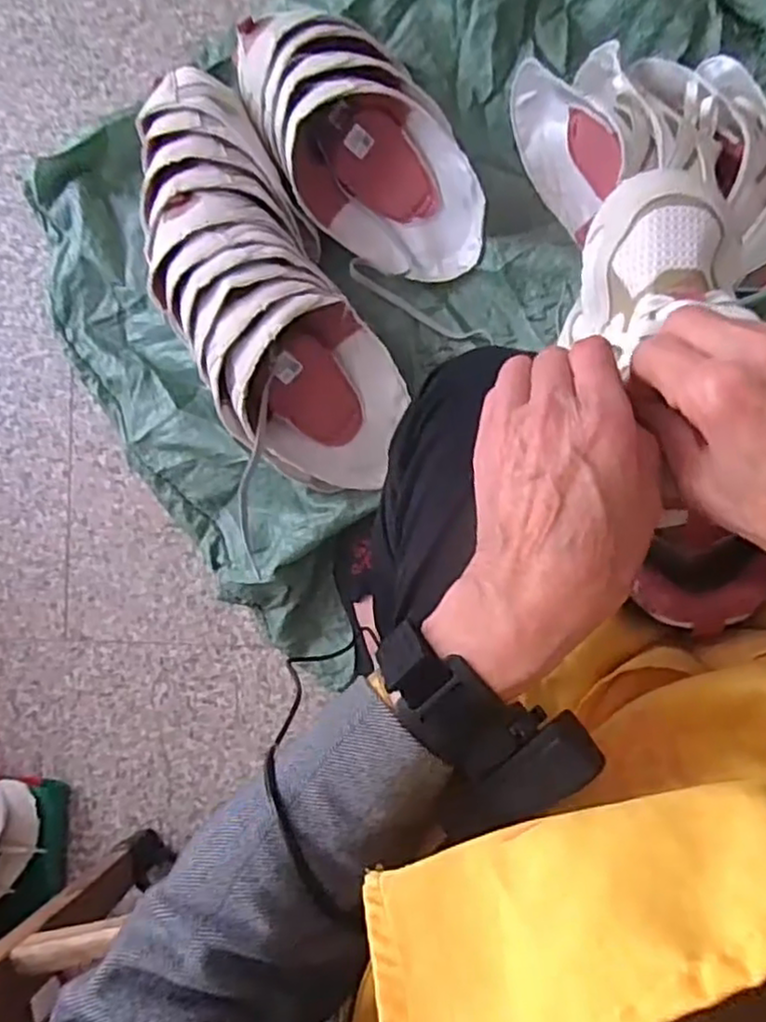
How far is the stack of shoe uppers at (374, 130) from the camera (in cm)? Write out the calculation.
Opposite edges: (290, 11), (440, 283)
Actual span ≈ 31.7 cm
Span in pixels = √((440 − 290)² + (283 − 11)²) = 311 px
Focal length ≈ 700 px
Distance = focal length × actual span / span in pixels = 700 × 31.7 / 311 = 71.4 cm
